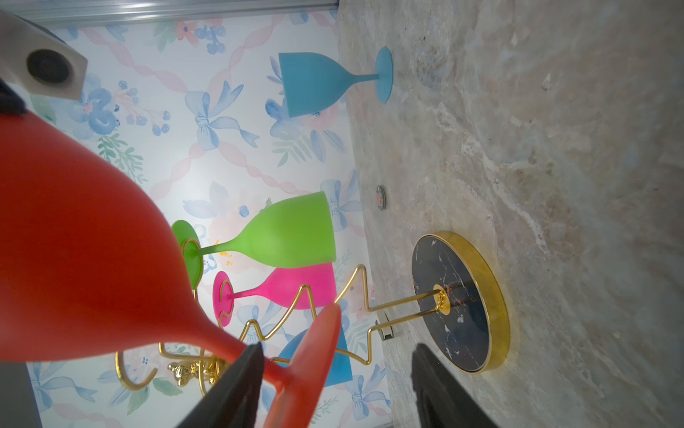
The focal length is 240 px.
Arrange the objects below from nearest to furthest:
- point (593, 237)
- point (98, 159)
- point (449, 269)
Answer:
1. point (98, 159)
2. point (593, 237)
3. point (449, 269)

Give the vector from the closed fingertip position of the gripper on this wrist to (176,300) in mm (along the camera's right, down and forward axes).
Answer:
(-65, -20, 1)

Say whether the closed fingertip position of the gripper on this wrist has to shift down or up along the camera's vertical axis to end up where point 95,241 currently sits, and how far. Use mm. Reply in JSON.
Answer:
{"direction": "up", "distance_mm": 43}

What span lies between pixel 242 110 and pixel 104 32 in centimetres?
35.2

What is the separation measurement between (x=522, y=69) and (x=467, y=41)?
0.223 ft

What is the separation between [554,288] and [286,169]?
1.998 feet

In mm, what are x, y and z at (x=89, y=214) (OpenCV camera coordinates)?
(-81, -1, 78)

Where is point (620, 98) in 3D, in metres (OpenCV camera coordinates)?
(0.150, -0.059, 0.127)

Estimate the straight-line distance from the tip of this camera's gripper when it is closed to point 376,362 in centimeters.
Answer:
76.4

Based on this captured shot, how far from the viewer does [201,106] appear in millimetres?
630

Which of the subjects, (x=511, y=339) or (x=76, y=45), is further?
(x=76, y=45)

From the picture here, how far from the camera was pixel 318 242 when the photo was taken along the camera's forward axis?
10.03 inches

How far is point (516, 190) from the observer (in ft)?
0.643

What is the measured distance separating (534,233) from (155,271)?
0.243 metres

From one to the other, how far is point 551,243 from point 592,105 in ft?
0.285

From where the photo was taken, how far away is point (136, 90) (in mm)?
605

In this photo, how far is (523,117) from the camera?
17.9cm

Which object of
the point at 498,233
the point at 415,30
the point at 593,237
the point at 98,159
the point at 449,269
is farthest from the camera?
the point at 415,30

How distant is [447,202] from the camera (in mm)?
287

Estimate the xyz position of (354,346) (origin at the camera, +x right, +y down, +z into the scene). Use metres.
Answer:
(0.052, 0.371, 0.739)

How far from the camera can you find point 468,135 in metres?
0.237

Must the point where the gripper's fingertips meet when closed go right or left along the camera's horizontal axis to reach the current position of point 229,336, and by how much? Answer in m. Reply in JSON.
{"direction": "left", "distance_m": 0.048}

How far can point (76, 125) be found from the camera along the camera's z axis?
594 mm

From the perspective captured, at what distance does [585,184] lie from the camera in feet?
0.488

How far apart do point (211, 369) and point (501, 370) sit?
0.298m

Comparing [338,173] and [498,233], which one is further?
[338,173]

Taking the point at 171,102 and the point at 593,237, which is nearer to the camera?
the point at 593,237
